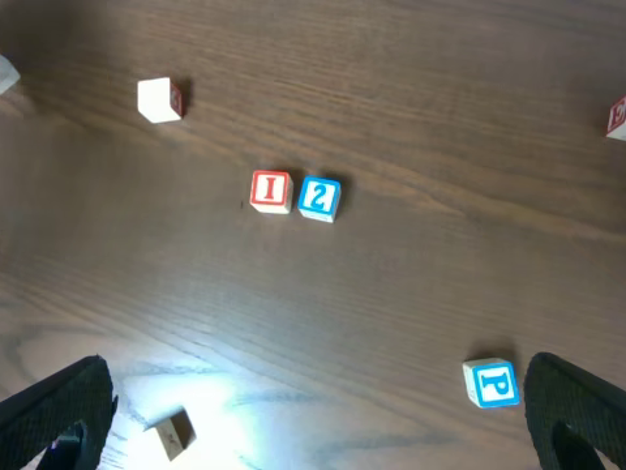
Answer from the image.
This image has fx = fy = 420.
Determine whether point (386, 283) is located at a distance greater than 20 cm from the camera. Return a boolean. Answer: True
What's the depth of point (498, 304) in this frame? Report lengths in cm. Answer: 35.1 cm
How far from the camera would you say point (521, 410) is? Report lengths in cm. Answer: 33.5 cm
Point (517, 364) is less than 70 cm from camera, true? Return a boolean. Answer: True
Along the viewing direction, how far away is point (224, 315)? Report lengths in cm. Answer: 37.4 cm
In this picture, how far from the camera is point (394, 333)? Report lengths in cm. Answer: 35.6 cm
what is distance between point (517, 364) and point (551, 199)
Report lengths in cm. Answer: 14.2 cm
Depth reading at point (551, 199)? Report lengths in cm. Answer: 36.1 cm
